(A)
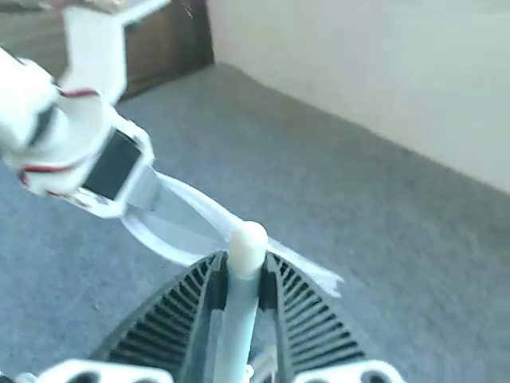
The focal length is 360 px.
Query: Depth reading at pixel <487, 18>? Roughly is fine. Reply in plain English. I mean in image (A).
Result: It's roughly 15 in from the lens.
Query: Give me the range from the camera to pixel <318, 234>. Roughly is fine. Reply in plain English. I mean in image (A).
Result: 17 in or so.
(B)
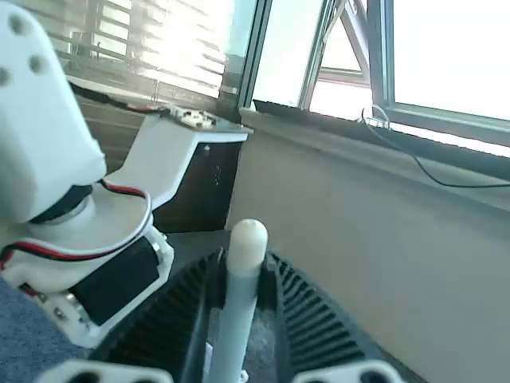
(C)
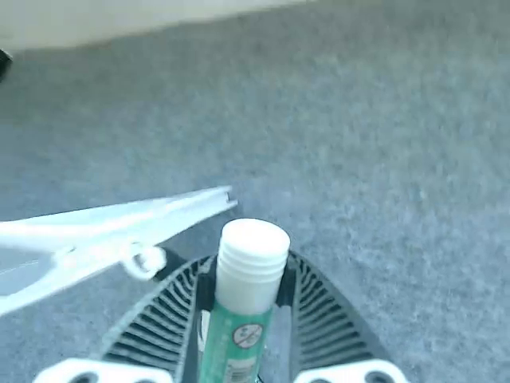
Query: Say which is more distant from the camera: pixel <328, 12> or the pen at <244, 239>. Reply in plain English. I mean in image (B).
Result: Pixel <328, 12> is the more distant one.
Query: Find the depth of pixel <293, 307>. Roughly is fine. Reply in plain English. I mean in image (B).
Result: It's about 4 in away.
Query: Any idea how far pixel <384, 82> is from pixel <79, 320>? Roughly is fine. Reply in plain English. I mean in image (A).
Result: 19 in
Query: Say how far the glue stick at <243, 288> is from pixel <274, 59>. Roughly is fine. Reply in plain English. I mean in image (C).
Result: Just about 14 in.
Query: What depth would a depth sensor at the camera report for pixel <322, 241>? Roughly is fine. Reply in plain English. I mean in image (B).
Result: Somewhere near 23 in.
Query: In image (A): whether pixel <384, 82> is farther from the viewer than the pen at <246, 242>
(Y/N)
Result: Y
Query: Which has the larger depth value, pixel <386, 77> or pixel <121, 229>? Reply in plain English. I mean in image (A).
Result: Pixel <386, 77> is farther.
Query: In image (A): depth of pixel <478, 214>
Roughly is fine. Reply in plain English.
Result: Depth: 18 in.
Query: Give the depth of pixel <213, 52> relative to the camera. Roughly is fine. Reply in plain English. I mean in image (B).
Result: It's about 25 in away.
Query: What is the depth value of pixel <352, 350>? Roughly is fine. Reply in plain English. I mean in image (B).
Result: I'd say 3 in.
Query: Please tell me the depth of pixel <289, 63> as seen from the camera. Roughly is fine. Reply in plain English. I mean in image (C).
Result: It's roughly 16 in from the lens.
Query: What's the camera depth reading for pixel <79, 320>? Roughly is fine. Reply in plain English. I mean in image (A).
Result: The camera is 14 in from pixel <79, 320>.
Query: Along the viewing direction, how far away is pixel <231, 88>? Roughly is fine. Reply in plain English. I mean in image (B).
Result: That's 27 in.
